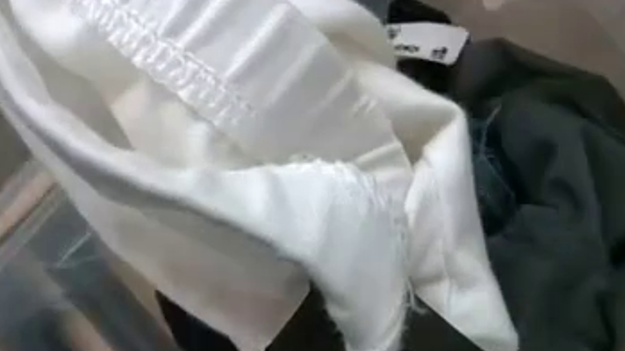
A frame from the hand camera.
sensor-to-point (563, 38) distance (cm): 26.4
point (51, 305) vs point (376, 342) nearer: point (376, 342)
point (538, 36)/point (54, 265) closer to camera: point (538, 36)
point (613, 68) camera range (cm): 26.1
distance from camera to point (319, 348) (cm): 7.5
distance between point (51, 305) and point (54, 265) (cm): 2.4
